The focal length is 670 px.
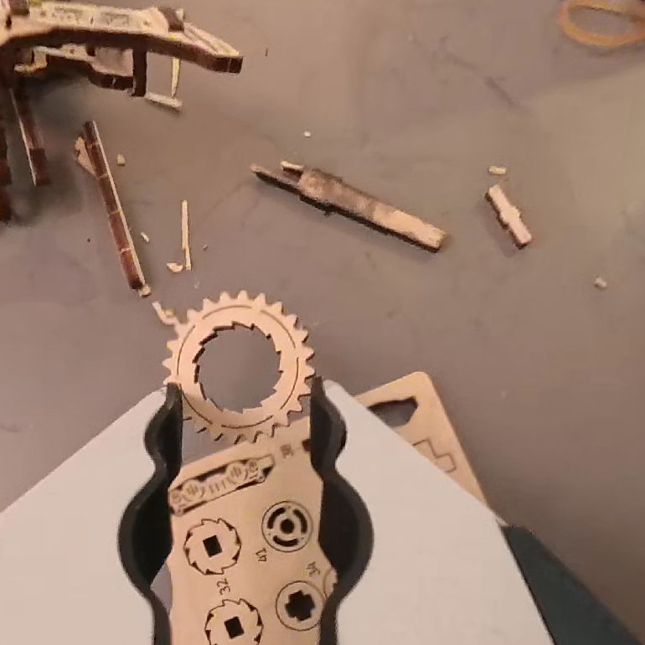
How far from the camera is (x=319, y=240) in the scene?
0.202 meters

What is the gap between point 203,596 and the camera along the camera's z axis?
6.28 inches

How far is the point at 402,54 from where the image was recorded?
0.223 m

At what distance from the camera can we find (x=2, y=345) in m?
0.183

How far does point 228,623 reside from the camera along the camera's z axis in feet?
0.519

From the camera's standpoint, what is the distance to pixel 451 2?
23.1 cm
